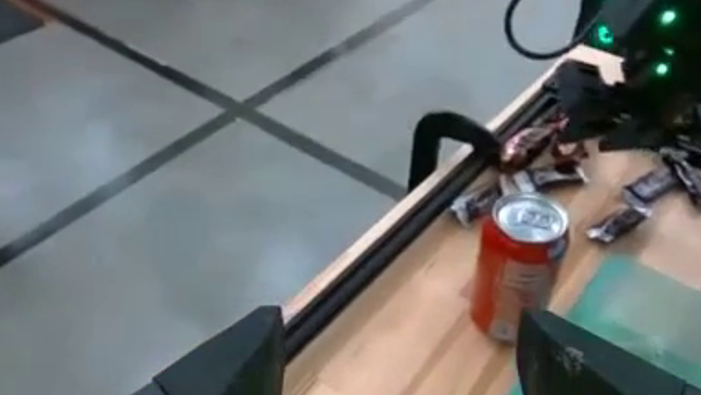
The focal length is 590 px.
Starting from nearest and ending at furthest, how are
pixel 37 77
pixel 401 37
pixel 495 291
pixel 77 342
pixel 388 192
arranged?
1. pixel 495 291
2. pixel 77 342
3. pixel 388 192
4. pixel 37 77
5. pixel 401 37

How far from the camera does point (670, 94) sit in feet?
1.593

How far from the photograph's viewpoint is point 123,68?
2.537 metres

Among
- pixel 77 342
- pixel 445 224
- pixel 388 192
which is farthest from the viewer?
pixel 388 192

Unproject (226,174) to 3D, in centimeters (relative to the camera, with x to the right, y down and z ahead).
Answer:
(-42.0, -7.4, 201.4)

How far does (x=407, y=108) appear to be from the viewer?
2318 millimetres

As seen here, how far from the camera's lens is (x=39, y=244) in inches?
69.40

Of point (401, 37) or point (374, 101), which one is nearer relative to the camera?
point (374, 101)

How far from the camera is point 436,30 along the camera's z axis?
2813mm

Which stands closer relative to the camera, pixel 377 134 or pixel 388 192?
pixel 388 192

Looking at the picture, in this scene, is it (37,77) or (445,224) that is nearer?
(445,224)

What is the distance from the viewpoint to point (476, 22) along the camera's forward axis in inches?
113.17

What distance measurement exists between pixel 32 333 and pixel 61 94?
119.7 cm

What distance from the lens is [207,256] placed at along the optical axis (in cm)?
172.5

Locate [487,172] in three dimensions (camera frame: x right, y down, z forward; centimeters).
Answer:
(15.3, -2.7, 66.5)

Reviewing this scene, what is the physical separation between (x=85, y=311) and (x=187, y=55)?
4.581 feet

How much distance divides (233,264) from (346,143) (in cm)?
67.3

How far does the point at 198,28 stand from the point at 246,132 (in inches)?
35.00

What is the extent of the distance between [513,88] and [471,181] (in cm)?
191.1

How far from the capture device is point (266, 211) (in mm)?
1877

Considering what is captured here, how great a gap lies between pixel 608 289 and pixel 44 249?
65.87 inches

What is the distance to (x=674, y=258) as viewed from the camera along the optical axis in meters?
0.569

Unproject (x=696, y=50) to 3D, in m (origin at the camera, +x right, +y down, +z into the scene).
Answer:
(0.263, -0.112, 0.454)
